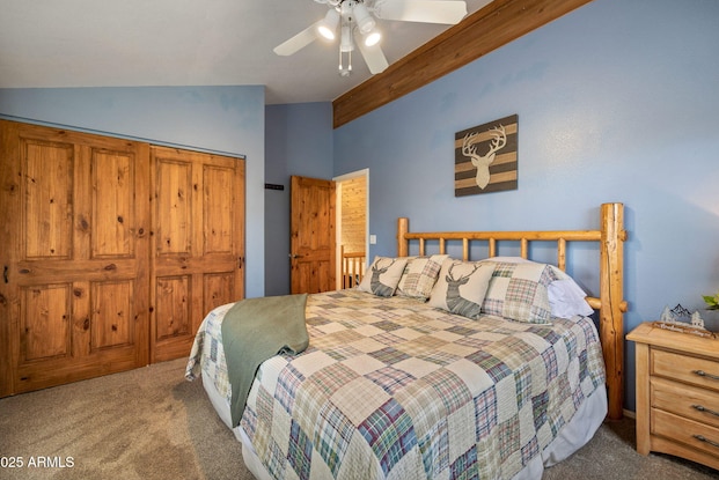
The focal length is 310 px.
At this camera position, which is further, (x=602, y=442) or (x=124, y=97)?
(x=124, y=97)

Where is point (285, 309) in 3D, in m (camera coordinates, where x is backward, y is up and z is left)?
(-1.99, -0.45, 0.48)

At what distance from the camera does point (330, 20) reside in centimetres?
170

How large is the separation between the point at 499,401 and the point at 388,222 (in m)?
2.64

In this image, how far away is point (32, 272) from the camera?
2.34 m

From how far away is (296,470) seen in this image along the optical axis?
1095 millimetres

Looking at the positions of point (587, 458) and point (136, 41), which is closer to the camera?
point (587, 458)

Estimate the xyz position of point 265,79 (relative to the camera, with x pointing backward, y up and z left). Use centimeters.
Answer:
(-330, 173, 101)

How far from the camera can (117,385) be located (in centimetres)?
246

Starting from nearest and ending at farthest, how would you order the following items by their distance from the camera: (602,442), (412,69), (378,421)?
(378,421), (602,442), (412,69)

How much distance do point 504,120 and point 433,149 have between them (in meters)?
0.76

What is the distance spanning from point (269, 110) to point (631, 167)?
12.6 feet

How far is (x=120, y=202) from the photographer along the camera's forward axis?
106 inches

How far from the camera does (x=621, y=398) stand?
6.47ft

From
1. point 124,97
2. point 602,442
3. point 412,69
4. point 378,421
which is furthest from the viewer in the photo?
point 412,69

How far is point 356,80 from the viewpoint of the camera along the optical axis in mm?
3871

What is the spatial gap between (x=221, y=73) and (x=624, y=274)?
12.1 feet

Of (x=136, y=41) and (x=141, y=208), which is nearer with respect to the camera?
(x=136, y=41)

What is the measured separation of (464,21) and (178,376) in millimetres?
4032

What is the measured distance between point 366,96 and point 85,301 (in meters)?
3.63

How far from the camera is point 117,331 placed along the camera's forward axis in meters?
2.71

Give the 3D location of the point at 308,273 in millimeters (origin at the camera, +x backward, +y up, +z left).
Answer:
(-4336, -470, 717)

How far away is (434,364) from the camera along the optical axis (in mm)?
1247
